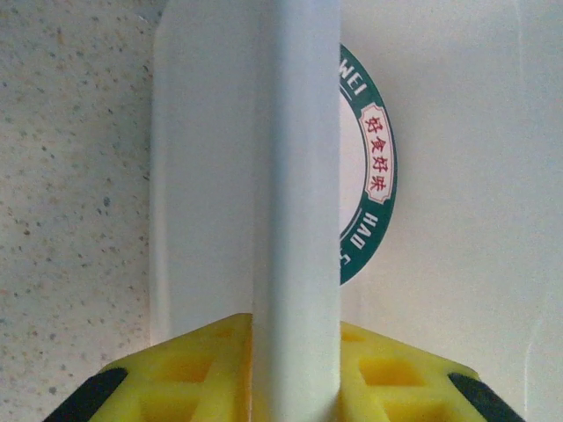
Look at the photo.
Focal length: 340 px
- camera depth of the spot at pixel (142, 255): 20.8 cm.
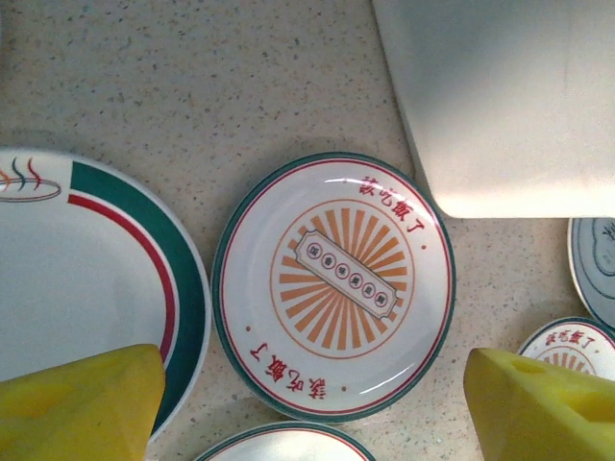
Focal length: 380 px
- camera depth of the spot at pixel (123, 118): 22.2 cm.
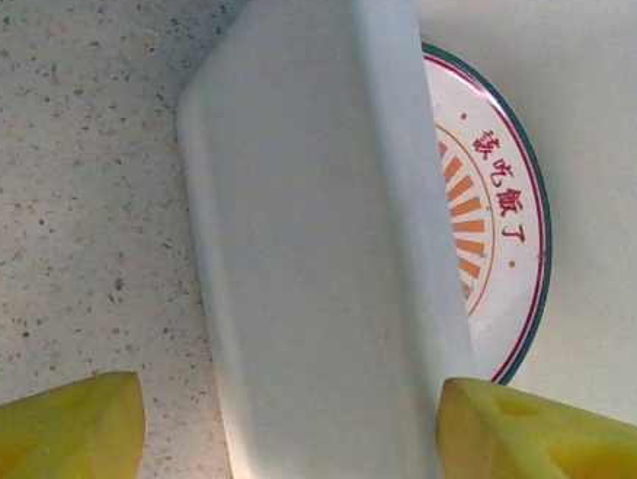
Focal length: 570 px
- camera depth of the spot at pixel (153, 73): 25.0 cm.
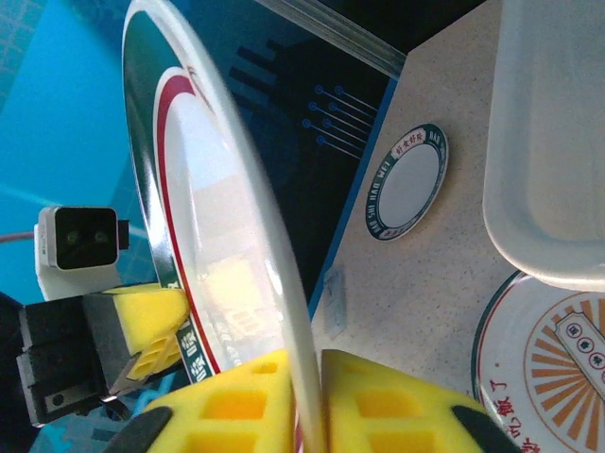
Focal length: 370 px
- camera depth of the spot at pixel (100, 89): 61.3 cm.
